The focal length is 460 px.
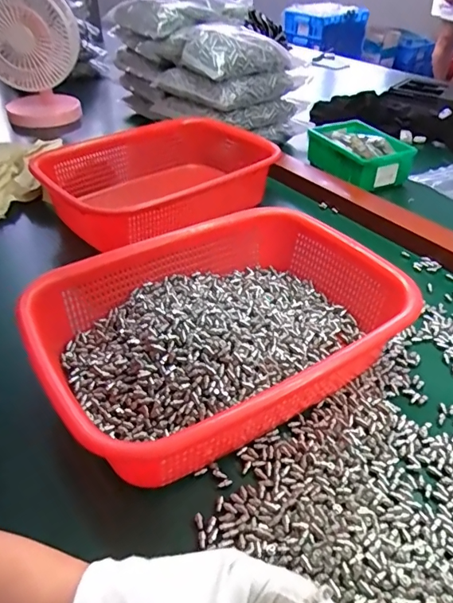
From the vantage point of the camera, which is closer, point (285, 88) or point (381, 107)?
point (285, 88)

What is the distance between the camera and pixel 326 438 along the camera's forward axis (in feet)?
1.106

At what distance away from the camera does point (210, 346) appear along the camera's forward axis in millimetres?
357

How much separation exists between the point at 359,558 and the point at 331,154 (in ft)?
1.915

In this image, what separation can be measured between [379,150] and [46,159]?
0.469 m

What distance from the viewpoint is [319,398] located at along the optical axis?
14.41 inches

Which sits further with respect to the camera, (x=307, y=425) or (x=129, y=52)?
(x=129, y=52)

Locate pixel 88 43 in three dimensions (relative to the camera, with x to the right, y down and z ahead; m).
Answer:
(-0.336, -0.631, 1.127)

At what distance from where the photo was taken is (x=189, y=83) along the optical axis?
0.752 meters

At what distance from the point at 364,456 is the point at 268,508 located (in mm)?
80

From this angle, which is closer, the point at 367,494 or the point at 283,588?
the point at 283,588

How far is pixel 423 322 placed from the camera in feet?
1.454

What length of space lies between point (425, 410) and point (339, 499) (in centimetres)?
11.4

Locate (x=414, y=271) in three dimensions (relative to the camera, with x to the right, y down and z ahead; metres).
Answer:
(0.213, -0.034, 0.525)

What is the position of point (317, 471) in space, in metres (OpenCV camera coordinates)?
(0.062, 0.117, 0.318)

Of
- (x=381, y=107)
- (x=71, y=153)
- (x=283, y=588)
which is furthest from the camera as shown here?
(x=381, y=107)

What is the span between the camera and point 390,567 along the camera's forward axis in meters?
0.266

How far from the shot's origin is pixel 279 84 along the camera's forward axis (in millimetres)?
753

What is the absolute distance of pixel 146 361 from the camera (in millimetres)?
355

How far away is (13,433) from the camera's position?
0.467 meters

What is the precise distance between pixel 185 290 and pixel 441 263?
307 mm

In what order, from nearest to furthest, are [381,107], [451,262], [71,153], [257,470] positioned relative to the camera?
[257,470] → [451,262] → [71,153] → [381,107]

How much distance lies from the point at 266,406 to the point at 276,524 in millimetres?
76
